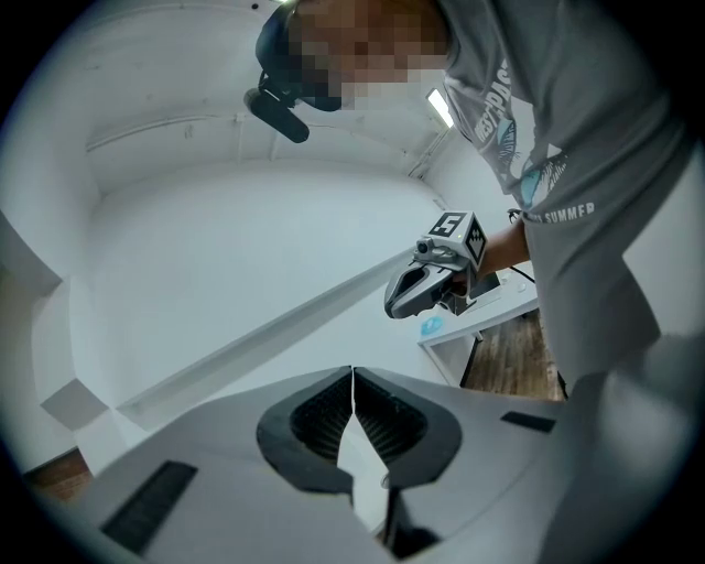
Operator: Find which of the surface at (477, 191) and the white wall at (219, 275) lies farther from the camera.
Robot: the surface at (477, 191)
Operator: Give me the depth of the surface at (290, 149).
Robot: approximately 134.6 cm
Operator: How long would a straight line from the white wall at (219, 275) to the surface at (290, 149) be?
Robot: approximately 148.1 cm
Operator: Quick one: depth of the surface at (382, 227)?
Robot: approximately 151.5 cm
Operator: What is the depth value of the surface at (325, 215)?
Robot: approximately 122.5 cm
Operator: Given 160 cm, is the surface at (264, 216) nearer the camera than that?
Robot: yep
